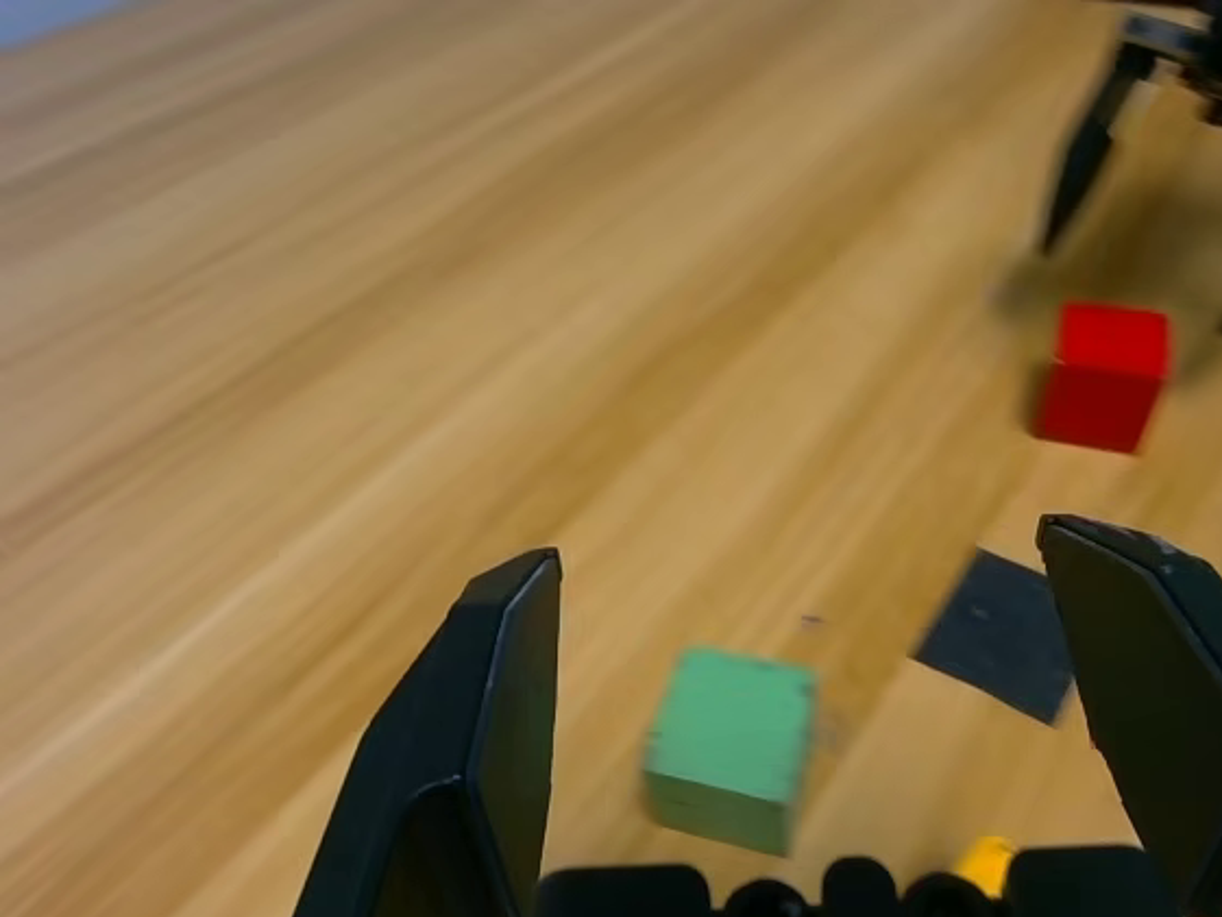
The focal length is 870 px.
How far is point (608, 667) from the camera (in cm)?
28.2
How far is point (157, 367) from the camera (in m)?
0.389
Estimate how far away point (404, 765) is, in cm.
7.7
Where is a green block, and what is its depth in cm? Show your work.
Pixel: (735, 748)
Opposite edges: (709, 839), (748, 656)
Span in pixels = √((748 - 709)² + (839 - 656)²) = 187 px
Physical span ≈ 5.2 cm
Depth = focal length · physical span / span in pixels = 870 · 5.2 / 187 = 24.2 cm
